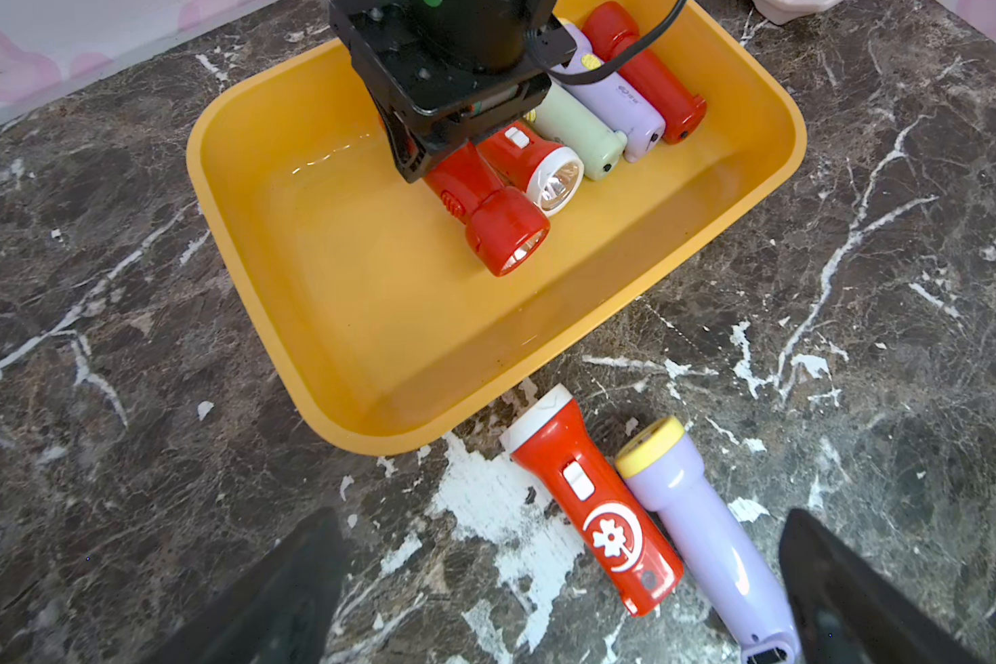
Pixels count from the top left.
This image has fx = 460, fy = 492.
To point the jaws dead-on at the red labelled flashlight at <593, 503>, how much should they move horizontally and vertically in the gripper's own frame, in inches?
You'd move 0.6 in to the right and 4.9 in down.

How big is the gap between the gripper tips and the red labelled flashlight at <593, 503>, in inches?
6.4 in.

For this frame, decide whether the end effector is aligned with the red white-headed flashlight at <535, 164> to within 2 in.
yes

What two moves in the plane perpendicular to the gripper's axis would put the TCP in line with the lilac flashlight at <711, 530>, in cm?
To center the lilac flashlight at <711, 530> on the tool axis, the gripper moves 8.0 cm to the right and 13.9 cm down.

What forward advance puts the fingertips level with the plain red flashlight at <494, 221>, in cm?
Approximately 18.6 cm.

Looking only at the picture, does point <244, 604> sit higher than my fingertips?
No.

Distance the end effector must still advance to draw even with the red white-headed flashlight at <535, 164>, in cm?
Close to 23.7 cm.

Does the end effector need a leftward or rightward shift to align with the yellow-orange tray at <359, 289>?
Left, I think.

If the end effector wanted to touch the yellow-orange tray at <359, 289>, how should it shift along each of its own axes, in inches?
Measured from the fingertips in the gripper frame, the yellow-orange tray at <359, 289> lies 5.5 in to the left, 2.5 in down and 8.3 in forward.

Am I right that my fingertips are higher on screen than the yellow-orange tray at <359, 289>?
No.

